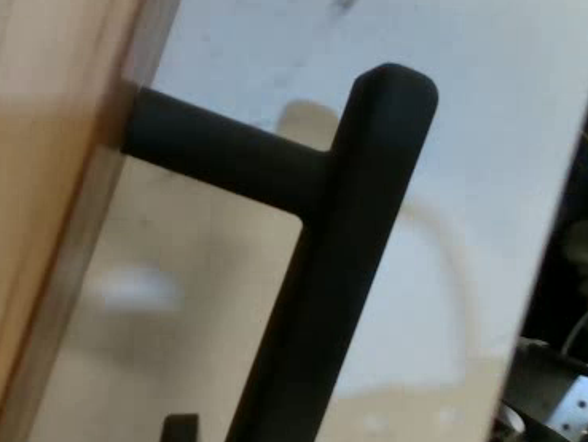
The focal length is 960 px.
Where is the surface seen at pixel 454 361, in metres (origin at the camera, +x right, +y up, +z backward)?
(0.044, -0.038, -0.264)

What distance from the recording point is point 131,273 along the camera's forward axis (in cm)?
24.7

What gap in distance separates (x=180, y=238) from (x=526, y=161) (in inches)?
3.74

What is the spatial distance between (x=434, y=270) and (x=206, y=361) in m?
0.066

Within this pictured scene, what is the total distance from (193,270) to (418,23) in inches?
3.37

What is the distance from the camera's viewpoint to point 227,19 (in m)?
0.242

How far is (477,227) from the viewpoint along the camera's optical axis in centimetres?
26.3

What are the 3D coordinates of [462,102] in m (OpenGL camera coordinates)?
(0.044, 0.031, -0.257)

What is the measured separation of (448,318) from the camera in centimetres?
26.3

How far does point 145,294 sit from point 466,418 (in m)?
0.095

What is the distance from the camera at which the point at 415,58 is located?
25.3 cm

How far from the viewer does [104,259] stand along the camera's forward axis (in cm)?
24.4

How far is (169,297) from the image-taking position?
0.818 ft

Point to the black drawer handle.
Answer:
[324,321]

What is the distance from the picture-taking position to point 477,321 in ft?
0.871
